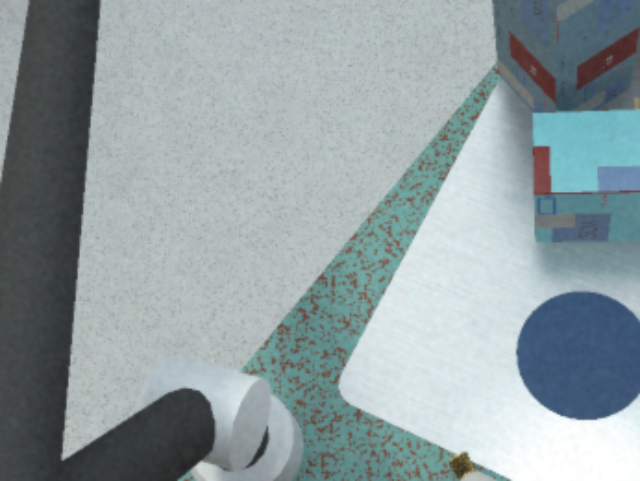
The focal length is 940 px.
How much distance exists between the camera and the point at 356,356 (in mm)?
639

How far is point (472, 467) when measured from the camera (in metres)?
0.571

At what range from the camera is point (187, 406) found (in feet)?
1.650

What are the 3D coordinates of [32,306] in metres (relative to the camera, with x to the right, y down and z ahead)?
(-0.128, 0.029, 0.438)

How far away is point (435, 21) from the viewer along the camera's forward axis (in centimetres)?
183.7

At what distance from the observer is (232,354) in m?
1.618

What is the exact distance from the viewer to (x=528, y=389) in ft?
1.970

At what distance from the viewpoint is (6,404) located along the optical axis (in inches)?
16.06

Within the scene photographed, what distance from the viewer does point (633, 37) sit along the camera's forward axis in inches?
24.72
